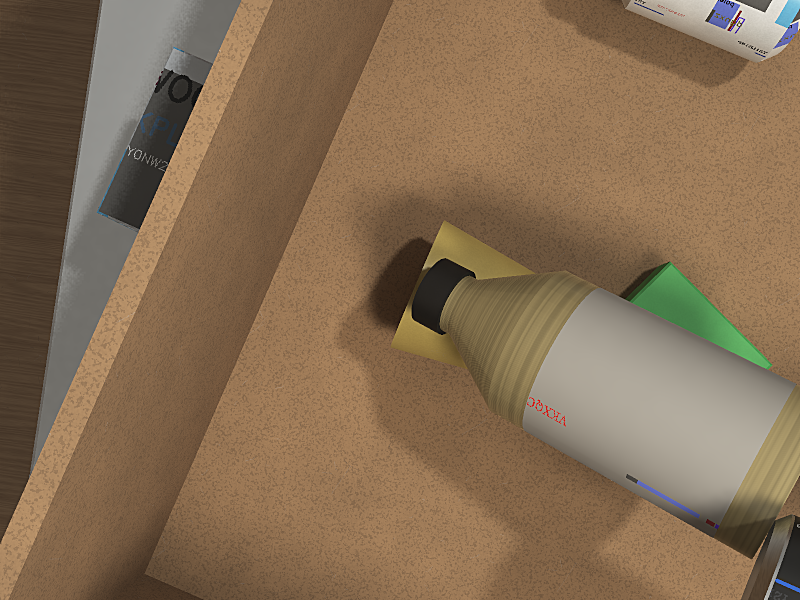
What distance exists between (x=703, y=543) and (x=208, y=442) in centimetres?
25.1

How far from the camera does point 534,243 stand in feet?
1.683

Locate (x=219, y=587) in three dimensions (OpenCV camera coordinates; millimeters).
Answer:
(-89, 142, 503)

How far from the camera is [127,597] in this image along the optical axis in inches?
18.10

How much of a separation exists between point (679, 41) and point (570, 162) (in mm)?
84

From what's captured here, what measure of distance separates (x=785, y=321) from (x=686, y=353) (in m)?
0.164

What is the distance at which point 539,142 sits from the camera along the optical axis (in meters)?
0.516

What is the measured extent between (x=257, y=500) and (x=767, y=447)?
0.841 ft

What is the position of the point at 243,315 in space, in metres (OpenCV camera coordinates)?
(-0.073, 0.007, 0.474)

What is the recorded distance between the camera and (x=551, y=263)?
51.2 cm

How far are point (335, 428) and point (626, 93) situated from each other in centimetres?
22.5

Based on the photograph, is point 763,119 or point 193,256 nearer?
point 193,256

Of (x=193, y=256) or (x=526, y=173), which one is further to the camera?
(x=526, y=173)

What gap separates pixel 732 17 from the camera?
46.3 cm

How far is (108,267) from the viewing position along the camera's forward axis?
1.693 ft

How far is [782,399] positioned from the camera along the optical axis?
0.359 metres

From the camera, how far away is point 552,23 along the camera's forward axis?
520 mm

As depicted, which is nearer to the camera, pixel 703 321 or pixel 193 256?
pixel 193 256

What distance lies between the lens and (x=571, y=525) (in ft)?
1.655

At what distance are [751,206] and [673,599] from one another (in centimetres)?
20.0

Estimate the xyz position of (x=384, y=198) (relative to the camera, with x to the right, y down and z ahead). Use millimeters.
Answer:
(-8, -51, 515)
